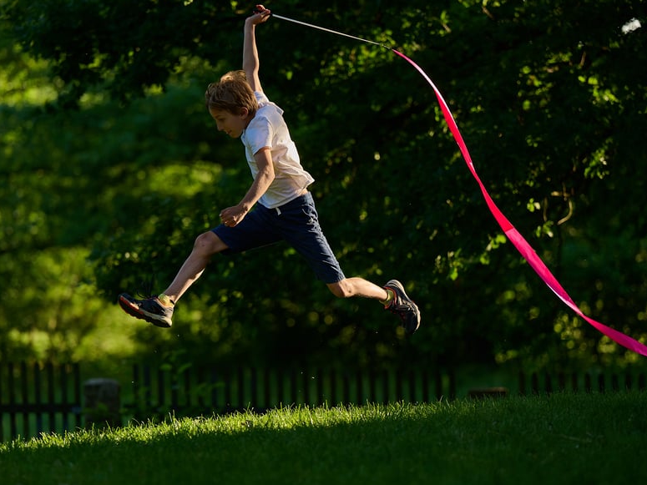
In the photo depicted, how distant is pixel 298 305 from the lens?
141 feet

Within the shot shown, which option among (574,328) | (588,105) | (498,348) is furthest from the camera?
(574,328)

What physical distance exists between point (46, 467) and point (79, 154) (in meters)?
27.2

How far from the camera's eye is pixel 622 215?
76.6ft

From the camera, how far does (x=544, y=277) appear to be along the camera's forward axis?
42.5ft

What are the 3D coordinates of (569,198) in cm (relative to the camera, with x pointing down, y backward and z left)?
(-47, -1976, -259)

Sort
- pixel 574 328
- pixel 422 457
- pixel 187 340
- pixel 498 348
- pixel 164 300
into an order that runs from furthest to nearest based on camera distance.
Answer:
1. pixel 187 340
2. pixel 574 328
3. pixel 498 348
4. pixel 164 300
5. pixel 422 457

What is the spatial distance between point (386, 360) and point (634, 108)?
1127 inches

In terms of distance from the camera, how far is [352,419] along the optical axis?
12.8m

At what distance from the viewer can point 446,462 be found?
10.2 meters

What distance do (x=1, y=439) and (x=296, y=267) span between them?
3.99 m

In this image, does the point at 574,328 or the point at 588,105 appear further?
the point at 574,328

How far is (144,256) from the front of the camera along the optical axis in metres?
20.9

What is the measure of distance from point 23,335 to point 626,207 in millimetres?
27244

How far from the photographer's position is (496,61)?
60.8 ft

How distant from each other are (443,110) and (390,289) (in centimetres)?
181

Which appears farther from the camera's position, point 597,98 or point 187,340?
point 187,340

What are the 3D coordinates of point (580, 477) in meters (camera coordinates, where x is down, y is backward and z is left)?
(1.21, -9.64, -1.32)

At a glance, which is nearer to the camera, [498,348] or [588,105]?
[588,105]

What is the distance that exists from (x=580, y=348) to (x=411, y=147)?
68.9ft

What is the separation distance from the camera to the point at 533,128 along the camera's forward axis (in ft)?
56.8

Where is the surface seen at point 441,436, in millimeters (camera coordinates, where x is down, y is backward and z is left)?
(1172, -11376, -712)

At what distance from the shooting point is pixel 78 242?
1474 inches
